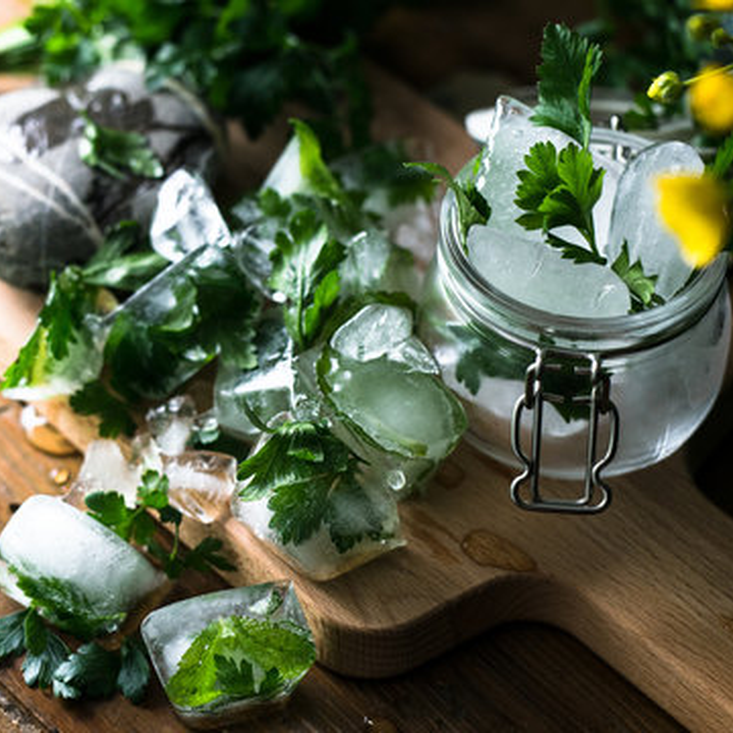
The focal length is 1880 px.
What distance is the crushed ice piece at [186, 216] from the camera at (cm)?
60.8

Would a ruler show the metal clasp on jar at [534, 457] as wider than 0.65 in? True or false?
true

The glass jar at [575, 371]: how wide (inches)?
3.4

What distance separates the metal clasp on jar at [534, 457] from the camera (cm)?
54.0

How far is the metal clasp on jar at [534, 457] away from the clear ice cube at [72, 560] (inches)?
5.6

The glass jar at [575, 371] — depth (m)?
0.538

